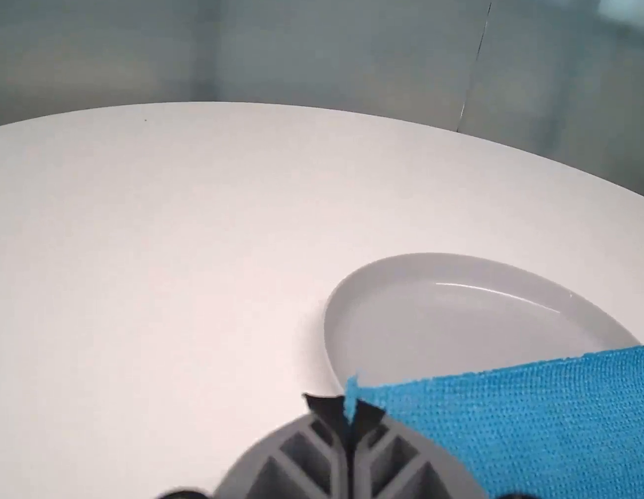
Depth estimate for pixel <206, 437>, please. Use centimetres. approx. 19 centimetres
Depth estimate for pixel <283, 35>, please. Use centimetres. approx. 74 centimetres
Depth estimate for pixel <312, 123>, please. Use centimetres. approx. 61 centimetres
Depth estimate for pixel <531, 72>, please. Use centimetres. approx. 92 centimetres
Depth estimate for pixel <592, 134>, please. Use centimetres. approx. 106 centimetres
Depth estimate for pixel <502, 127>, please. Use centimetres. approx. 96 centimetres
